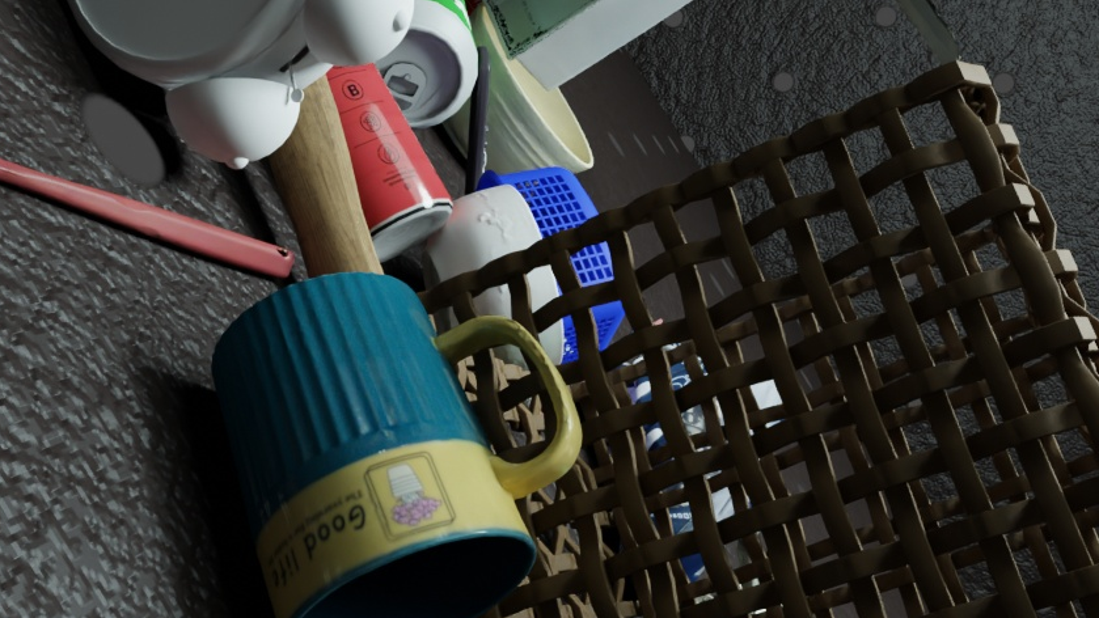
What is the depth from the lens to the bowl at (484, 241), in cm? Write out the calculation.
Edge pixels: (466, 193), (521, 365)
Real span parallel to the image plane ≈ 9.6 cm
Span in pixels = sqrt((521 - 466)^2 + (365 - 193)^2) = 181 px
Focal length ≈ 1200 px
Depth = focal length * real span / span in pixels = 1200 * 9.6 / 181 = 63.6 cm
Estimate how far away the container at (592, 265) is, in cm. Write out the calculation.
Edge pixels: (520, 170), (605, 347)
Real span parallel to the image plane ≈ 11.7 cm
Span in pixels = sqrt((605 - 520)^2 + (347 - 170)^2) = 196 px
Depth = focal length * real span / span in pixels = 1200 * 11.7 / 196 = 71.6 cm
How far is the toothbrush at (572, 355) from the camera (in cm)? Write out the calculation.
Edge pixels: (597, 310), (632, 401)
Real span parallel to the image plane ≈ 6.3 cm
Span in pixels = sqrt((632 - 597)^2 + (401 - 310)^2) = 97 px
Depth = focal length * real span / span in pixels = 1200 * 6.3 / 97 = 77.9 cm
